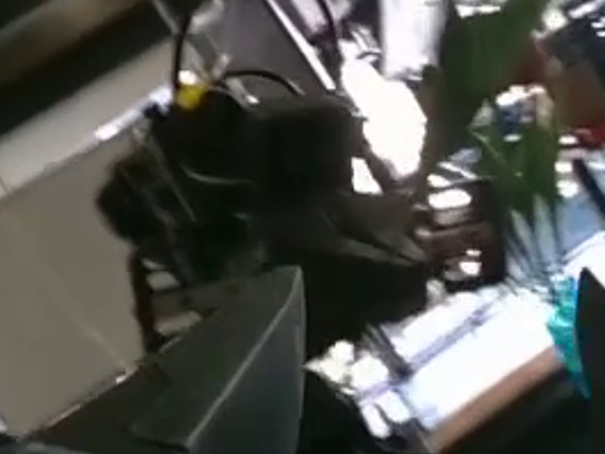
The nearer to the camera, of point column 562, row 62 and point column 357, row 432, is point column 357, row 432.
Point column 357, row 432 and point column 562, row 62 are 191 centimeters apart.
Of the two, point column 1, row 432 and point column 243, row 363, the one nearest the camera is point column 243, row 363.
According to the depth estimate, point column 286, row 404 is 9 centimeters from the camera.
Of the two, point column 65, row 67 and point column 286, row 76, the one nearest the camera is point column 286, row 76.
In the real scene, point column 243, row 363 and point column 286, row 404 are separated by 2 centimeters, point to point.
